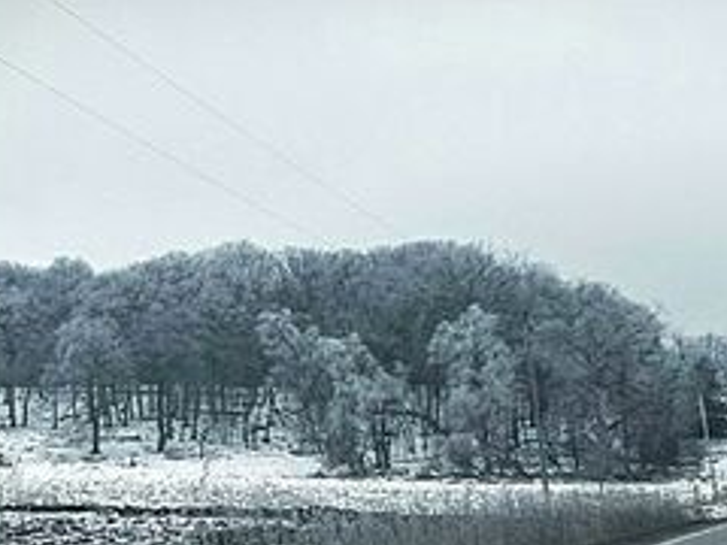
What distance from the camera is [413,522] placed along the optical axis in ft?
81.2

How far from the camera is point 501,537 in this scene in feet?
85.4

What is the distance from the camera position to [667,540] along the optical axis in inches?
1342

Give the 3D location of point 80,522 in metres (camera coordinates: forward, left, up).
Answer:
(47.39, 9.63, -8.69)

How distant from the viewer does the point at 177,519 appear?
1909 inches

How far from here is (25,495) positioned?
6408 centimetres

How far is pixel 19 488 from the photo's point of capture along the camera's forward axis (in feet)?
227

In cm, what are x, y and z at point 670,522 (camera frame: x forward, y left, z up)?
(4306, -1030, -836)

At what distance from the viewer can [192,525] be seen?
147 feet

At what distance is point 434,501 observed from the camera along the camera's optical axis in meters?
50.7

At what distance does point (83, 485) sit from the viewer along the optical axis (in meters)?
72.5

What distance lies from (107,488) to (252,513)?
22979mm

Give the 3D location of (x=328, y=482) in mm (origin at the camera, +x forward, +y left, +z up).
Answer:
(76614, 1800, -12116)
